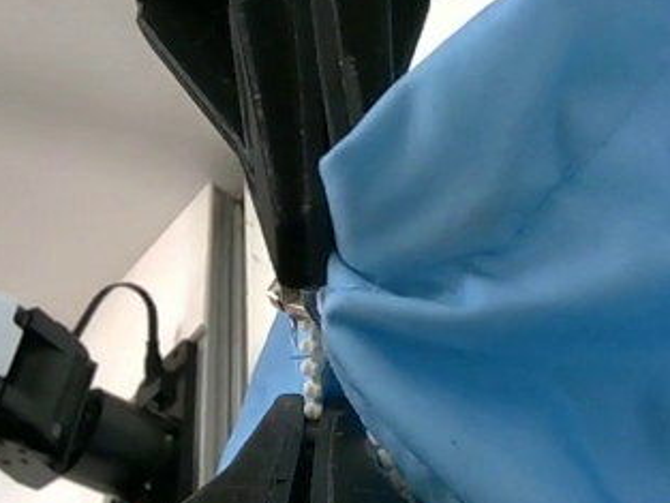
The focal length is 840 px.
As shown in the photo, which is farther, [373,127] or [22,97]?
[22,97]

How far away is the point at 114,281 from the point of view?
2.792 ft

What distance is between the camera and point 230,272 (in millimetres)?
676

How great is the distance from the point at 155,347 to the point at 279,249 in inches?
22.63

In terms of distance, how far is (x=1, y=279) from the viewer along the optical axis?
33.10 inches

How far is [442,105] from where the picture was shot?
0.314ft

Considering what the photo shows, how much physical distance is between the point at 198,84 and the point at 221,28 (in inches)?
0.61

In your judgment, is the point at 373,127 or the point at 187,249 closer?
the point at 373,127

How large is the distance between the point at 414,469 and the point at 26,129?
71.7cm

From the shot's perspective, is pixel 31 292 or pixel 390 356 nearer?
pixel 390 356

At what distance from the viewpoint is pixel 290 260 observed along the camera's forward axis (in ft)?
0.325

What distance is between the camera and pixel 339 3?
0.322 feet

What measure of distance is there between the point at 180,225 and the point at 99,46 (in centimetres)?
17.6

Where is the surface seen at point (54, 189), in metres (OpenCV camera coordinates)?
(-0.258, -0.056, 0.783)

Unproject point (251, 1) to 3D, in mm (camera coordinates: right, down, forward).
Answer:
(-9, -28, 97)

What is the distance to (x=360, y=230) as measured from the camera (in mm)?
97

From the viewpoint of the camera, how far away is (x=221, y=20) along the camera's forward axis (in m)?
0.144

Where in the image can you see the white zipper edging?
(315, 375)
